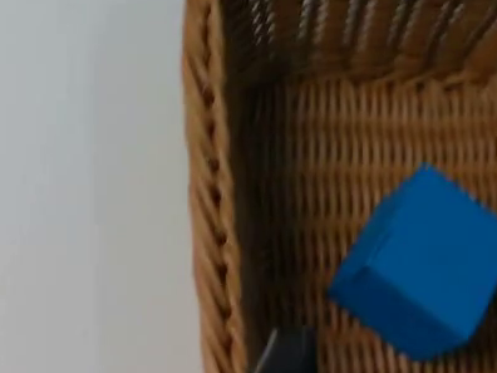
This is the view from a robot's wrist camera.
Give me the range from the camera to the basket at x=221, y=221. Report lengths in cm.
Approx. 28.1 cm
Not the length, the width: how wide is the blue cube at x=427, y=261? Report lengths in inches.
Approx. 2.5 in
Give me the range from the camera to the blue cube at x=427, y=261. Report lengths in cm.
Approx. 29.9 cm
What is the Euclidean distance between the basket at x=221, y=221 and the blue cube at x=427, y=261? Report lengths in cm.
Approx. 8.2 cm
